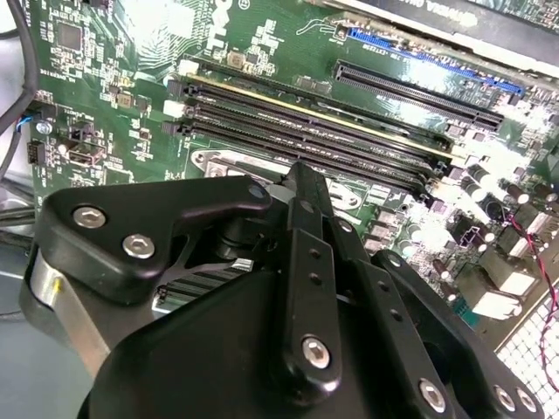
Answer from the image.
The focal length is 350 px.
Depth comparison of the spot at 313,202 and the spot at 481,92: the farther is the spot at 481,92.
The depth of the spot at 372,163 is 196 mm.
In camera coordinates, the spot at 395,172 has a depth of 200 mm.
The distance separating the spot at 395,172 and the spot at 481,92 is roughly 59 mm.
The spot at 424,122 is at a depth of 188 mm.
